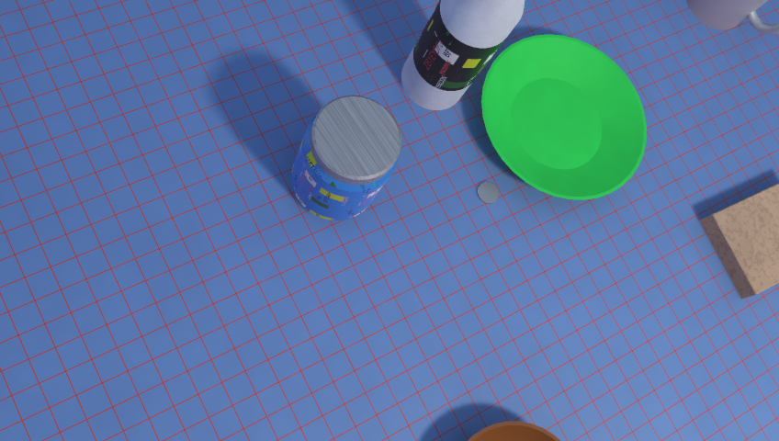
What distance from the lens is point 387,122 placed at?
0.578 metres

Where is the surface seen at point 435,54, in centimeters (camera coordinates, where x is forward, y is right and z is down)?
(63.0, 3.8, -13.4)

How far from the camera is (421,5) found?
73.6 cm

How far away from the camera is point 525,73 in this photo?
733mm

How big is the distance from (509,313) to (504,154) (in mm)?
139

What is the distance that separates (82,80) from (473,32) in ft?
1.044

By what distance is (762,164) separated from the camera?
781 mm

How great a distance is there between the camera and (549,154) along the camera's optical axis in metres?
0.718

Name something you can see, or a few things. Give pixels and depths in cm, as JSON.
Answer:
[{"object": "jar", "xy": [345, 157], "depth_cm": 56.2}]

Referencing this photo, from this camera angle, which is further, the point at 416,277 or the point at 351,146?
the point at 416,277

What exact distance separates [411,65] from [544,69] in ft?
0.468

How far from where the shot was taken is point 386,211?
666 mm

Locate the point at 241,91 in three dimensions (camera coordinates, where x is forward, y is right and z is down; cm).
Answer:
(66.5, -12.7, -11.0)

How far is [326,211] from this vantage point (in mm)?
627

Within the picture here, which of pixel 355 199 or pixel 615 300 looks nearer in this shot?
pixel 355 199

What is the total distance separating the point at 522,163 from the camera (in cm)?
69.7

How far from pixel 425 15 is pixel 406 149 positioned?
0.140 metres

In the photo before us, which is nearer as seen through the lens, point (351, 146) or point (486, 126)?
point (351, 146)
